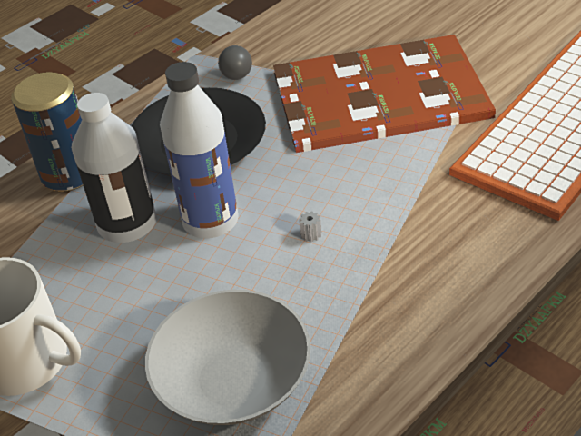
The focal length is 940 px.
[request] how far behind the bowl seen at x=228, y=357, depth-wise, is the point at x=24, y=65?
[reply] Approximately 1.665 m.
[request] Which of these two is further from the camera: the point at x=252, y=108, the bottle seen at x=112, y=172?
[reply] The point at x=252, y=108.
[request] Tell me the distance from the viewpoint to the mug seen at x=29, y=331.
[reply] Approximately 0.825 m.
